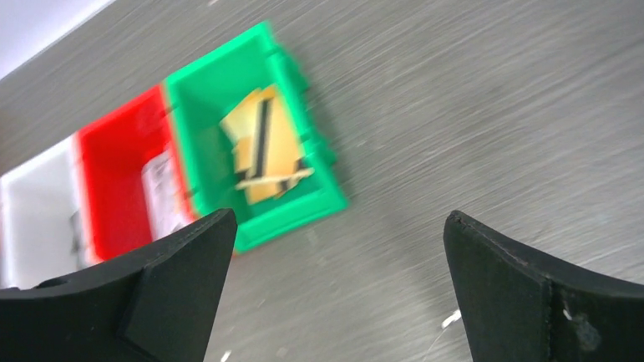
### fingers to the white bin at pixel (42, 249) how far
[millimetres] A rough figure will do.
440 mm in a straight line.

### Tool tip moves 500 mm along its heading. Still short of the green bin at pixel (251, 63) afterwards? Yes or no?
no

### Quick one: is the green bin at pixel (251, 63) leftward of the tool tip? Yes or no?
yes

